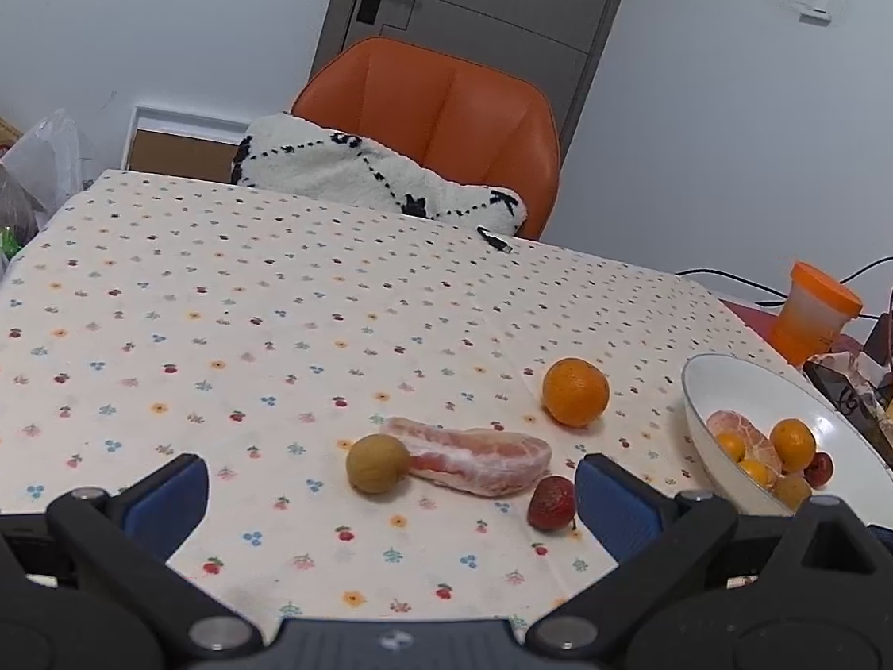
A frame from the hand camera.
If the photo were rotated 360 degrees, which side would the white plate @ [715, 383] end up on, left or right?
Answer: right
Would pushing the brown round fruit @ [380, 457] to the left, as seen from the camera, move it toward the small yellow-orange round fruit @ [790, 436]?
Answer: no
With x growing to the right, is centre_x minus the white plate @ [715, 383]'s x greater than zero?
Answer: no
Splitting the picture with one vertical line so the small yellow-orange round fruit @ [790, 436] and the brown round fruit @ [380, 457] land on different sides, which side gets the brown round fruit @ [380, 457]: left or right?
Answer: left
